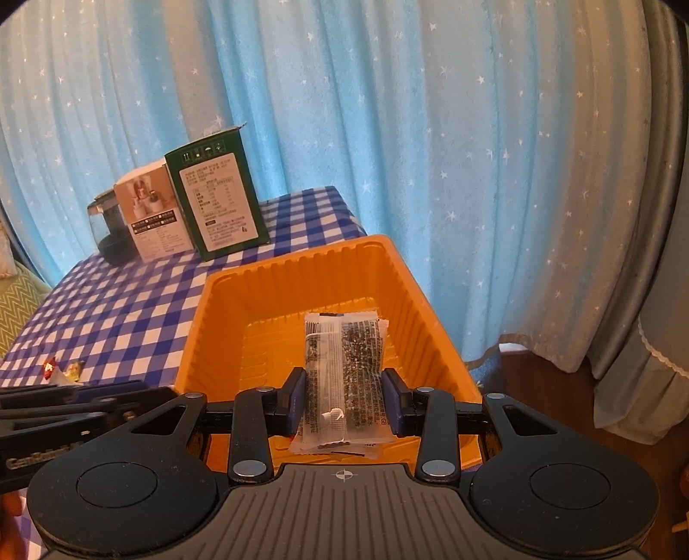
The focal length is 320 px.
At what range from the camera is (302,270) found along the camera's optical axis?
36.0 centimetres

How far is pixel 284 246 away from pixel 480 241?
54.9cm

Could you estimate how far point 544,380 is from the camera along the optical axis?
1.045 meters

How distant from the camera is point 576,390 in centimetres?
96.8

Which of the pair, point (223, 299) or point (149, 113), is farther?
point (149, 113)

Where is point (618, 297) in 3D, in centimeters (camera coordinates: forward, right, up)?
(79.9, 93.5, 0.3)

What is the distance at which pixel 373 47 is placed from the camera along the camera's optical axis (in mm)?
571

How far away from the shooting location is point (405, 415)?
91mm

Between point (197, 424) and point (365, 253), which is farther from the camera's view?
point (365, 253)

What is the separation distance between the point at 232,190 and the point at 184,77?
39.3 centimetres

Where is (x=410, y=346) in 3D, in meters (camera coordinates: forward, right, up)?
(0.270, 0.057, -0.041)

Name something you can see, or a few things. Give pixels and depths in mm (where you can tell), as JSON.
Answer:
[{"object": "tray", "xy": [215, 327], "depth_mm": 312}, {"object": "clear snack packet", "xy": [345, 379]}]

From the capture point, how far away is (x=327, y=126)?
2.219ft

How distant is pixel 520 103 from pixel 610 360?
928 millimetres

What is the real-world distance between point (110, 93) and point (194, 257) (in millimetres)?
665

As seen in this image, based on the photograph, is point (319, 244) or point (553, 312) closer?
point (319, 244)

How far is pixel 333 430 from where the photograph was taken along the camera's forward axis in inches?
4.93

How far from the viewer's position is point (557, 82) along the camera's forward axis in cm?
54.3
